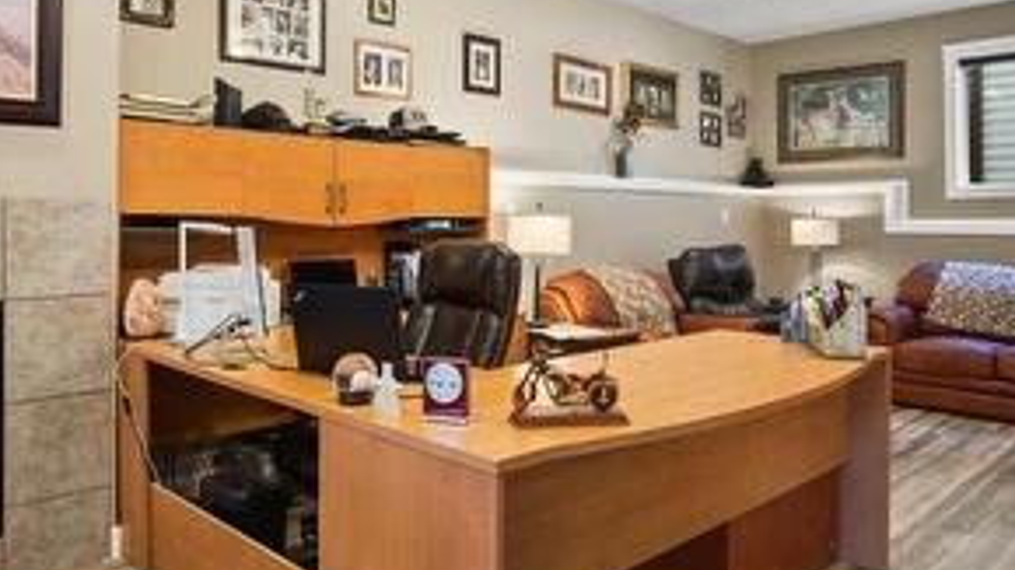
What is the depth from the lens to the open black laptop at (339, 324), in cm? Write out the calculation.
Edges: (292, 330), (401, 330)
Real size across the view ≈ 28.3 cm
Size in the image = 401 − 292 = 109 px
Focal length ≈ 800 px
Distance = focal length × real size ÷ size in the image = 800 × 28.3 ÷ 109 = 207.7 cm
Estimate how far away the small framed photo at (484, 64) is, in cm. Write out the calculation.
Edges: (481, 33), (481, 95)
Real size across the view ≈ 35.8 cm
Size in the image = 95 − 33 = 62 px
Distance = focal length × real size ÷ size in the image = 800 × 35.8 ÷ 62 = 461.9 cm
